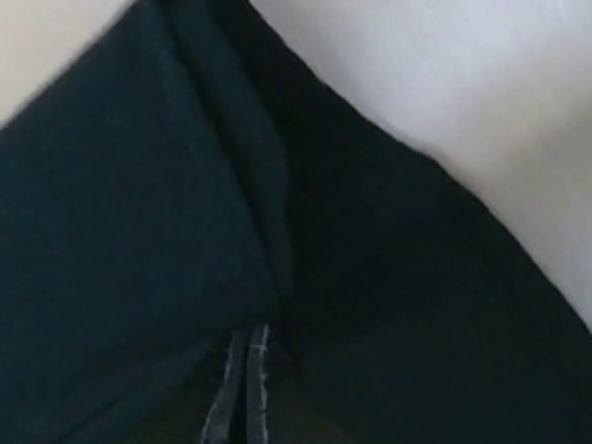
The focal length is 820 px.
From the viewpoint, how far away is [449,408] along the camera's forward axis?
191 mm

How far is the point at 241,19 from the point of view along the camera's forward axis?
0.626 feet

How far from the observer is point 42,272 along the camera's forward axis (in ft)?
0.675

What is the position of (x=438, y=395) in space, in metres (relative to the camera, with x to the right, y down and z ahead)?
(0.034, 0.041, 0.191)

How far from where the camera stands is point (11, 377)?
21.3 cm

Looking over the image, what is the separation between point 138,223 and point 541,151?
0.314 ft

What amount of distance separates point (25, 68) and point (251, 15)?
6.3 cm

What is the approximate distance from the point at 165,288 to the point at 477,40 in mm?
93

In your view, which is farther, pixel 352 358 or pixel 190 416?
pixel 352 358

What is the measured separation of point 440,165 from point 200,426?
4.28 inches

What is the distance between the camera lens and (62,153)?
0.202 m

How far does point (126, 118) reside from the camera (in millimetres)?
197

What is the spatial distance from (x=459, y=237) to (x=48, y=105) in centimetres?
10.6

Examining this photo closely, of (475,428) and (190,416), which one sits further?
(475,428)

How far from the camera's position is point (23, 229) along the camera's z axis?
207 mm

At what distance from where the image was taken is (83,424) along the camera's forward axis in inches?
8.42

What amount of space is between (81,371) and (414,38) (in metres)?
0.117

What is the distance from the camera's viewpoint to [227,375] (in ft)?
0.385

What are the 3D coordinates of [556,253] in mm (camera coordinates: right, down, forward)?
(59, 7, 185)

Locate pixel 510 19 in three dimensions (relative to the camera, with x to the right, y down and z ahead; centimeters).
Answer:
(4.7, -4.4, 18.0)
